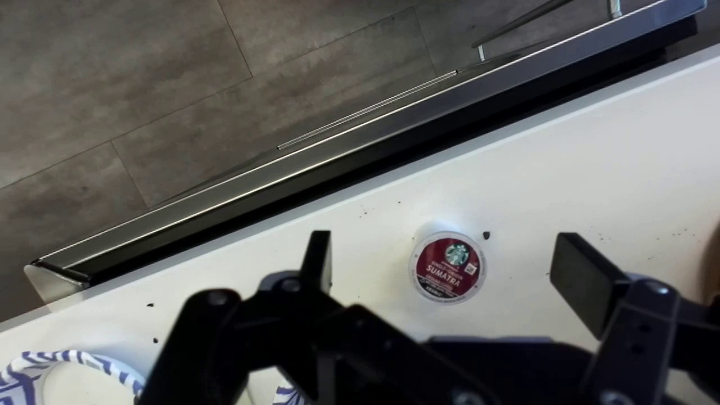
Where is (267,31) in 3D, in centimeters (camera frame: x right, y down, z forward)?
(-25.5, -45.9, 109.9)

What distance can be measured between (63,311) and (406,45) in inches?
39.00

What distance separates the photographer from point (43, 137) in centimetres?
121.8

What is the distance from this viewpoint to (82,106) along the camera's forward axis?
118.3 cm

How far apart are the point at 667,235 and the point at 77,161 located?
1438 mm

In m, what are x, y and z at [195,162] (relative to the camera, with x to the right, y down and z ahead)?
(-0.497, -0.121, 1.224)

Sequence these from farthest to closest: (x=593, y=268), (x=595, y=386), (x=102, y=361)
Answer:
(x=102, y=361)
(x=593, y=268)
(x=595, y=386)

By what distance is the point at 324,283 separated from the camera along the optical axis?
0.130 m

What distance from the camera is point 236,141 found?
1.195m

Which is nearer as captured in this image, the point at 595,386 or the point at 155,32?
the point at 595,386

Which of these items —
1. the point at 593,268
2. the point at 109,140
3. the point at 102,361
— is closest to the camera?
the point at 593,268

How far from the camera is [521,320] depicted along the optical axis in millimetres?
313

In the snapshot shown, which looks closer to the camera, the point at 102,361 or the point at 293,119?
the point at 102,361

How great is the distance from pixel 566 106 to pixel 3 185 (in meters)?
1.585

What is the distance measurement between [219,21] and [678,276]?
1.138m

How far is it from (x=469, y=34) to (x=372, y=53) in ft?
0.862

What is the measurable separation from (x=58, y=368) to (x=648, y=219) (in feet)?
1.555

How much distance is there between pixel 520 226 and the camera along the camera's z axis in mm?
293

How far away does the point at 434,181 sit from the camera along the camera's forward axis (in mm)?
288

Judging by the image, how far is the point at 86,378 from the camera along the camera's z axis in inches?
13.68

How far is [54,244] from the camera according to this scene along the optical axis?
131.7 centimetres

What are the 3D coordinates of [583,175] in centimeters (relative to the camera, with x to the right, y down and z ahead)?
(15.0, -1.9, 28.1)

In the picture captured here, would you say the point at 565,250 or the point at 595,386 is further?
the point at 565,250
